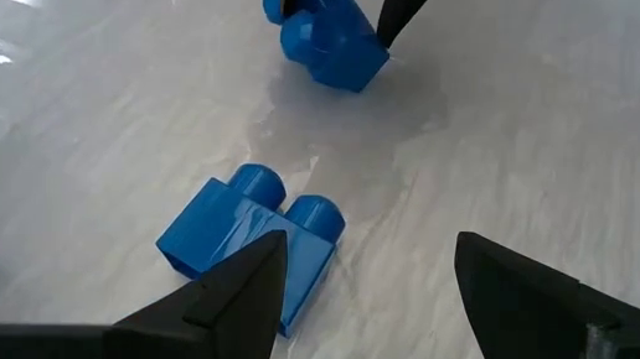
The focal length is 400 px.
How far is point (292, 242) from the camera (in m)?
0.164
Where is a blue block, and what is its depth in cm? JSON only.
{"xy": [329, 38], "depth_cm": 21.4}
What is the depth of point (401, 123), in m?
0.244
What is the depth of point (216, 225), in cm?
16.6
